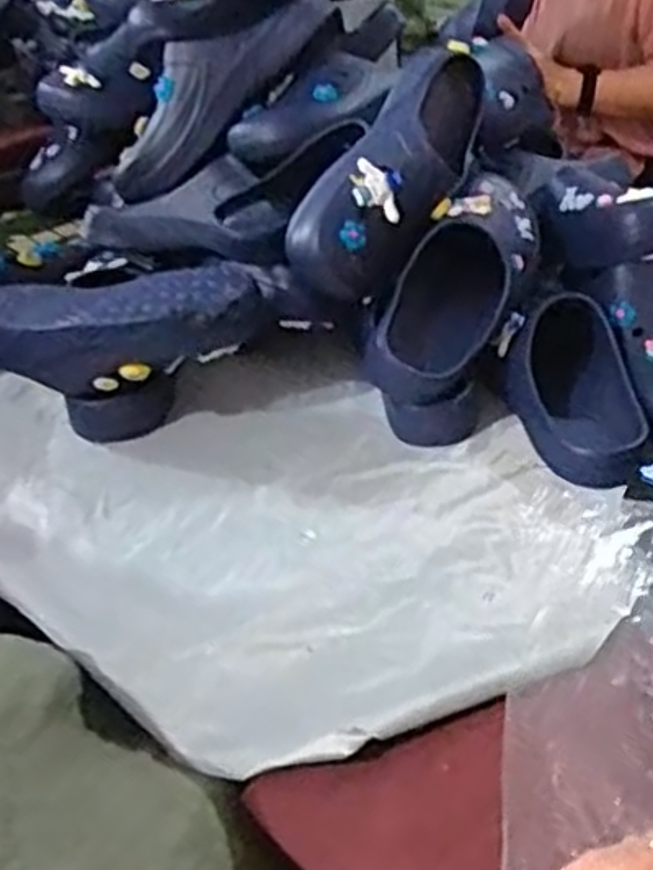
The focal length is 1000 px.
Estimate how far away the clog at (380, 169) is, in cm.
95.4
